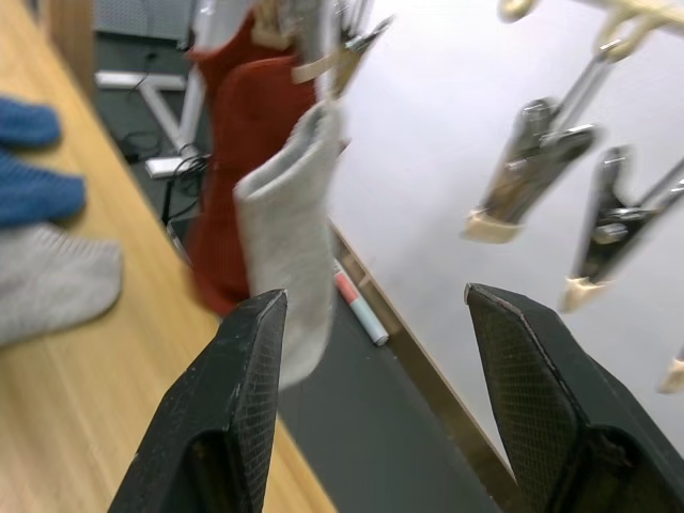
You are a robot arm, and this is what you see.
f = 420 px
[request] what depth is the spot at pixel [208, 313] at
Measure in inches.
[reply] The camera sees the spot at pixel [208, 313] at a depth of 12.7 in.
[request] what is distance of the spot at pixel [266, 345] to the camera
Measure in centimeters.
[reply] Seen from the camera, the spot at pixel [266, 345] lies at a depth of 8.2 cm.
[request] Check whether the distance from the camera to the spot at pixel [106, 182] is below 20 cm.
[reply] No
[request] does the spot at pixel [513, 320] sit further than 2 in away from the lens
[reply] Yes
